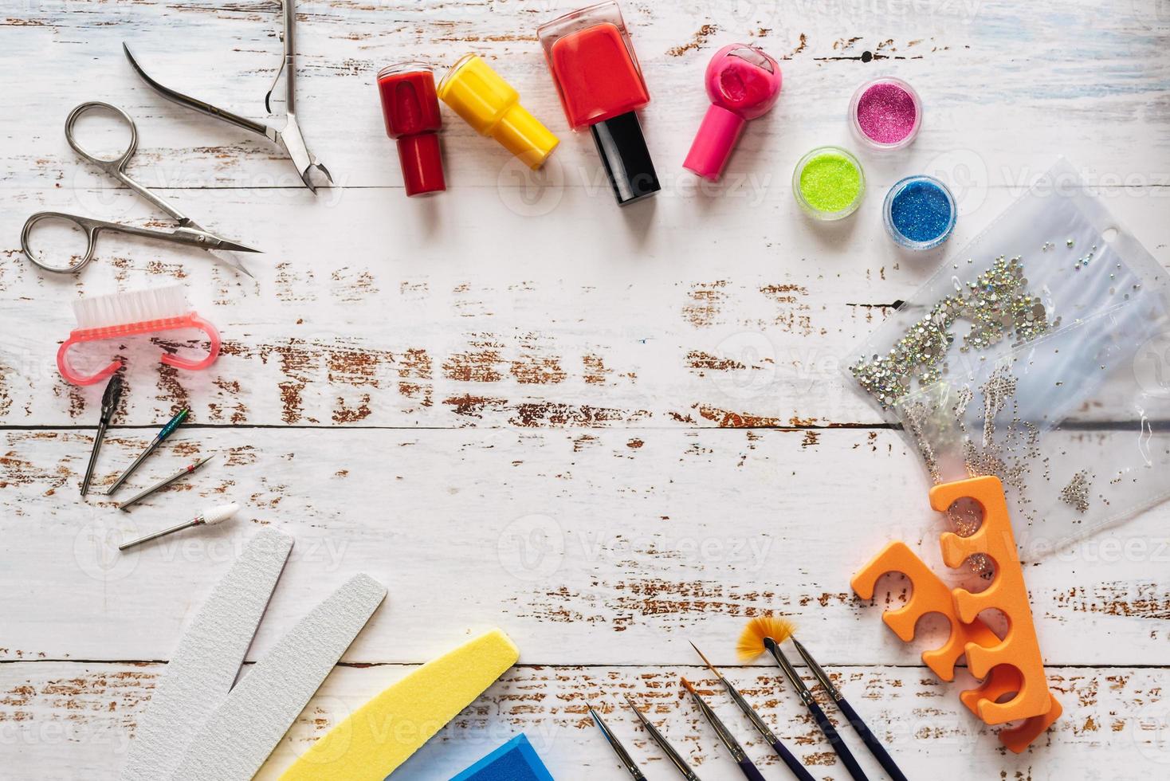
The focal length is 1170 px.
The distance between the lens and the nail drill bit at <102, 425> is 45.1 cm.
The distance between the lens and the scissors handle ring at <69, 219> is 45.1 cm.
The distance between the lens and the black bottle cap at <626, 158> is 44.2 cm.
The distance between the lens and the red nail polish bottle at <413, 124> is 43.3 cm.
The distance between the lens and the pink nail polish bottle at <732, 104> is 43.7 cm.
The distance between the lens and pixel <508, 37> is 45.2 cm.
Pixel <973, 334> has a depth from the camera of 45.2 cm.
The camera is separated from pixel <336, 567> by 45.5 cm.
